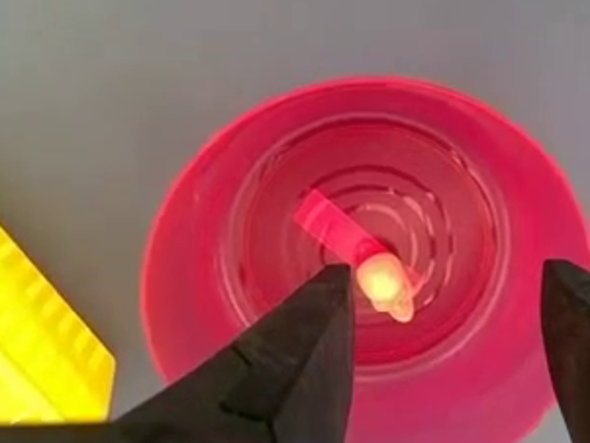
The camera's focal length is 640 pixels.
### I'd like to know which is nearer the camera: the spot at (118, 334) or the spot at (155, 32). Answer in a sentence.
Of the spot at (118, 334) and the spot at (155, 32), the camera is closer to the spot at (155, 32).

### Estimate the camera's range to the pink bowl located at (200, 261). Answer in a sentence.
Measured from the camera, the pink bowl located at (200, 261) is 19.5 centimeters away.

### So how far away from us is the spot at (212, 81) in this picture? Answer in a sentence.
The spot at (212, 81) lies at roughly 19.5 centimeters from the camera.

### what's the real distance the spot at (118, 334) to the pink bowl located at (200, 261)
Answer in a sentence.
The straight-line distance between the spot at (118, 334) and the pink bowl located at (200, 261) is 4.8 centimeters.

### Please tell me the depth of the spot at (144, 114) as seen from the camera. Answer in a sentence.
The distance from the camera to the spot at (144, 114) comes out to 19.9 centimeters.

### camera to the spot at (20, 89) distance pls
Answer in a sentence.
The spot at (20, 89) lies at roughly 20.0 centimeters from the camera.

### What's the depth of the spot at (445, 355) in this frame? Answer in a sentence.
The z-distance from the camera to the spot at (445, 355) is 21.1 centimeters.

